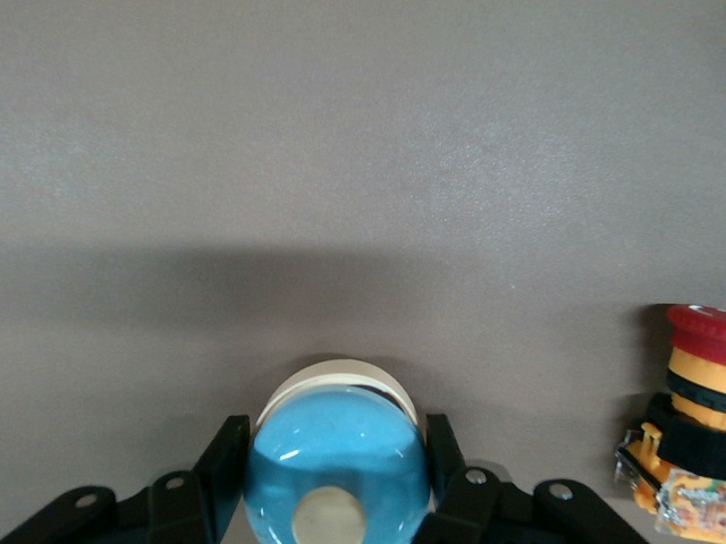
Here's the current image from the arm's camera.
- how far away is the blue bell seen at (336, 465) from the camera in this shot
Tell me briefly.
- Around 11.7 cm.
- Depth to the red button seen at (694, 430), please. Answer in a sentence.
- The camera is 14.1 cm from the red button seen at (694, 430).
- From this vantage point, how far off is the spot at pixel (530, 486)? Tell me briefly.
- Roughly 16.9 cm from the viewpoint.
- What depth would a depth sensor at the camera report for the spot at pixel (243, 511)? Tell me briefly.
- About 17.2 cm.
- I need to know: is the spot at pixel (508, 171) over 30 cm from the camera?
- no
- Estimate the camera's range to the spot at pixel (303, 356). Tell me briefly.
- Roughly 16.5 cm.
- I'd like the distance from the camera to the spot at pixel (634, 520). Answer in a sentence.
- The spot at pixel (634, 520) sits about 17.0 cm away.
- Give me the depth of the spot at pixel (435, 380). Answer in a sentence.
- It's 16.6 cm away.
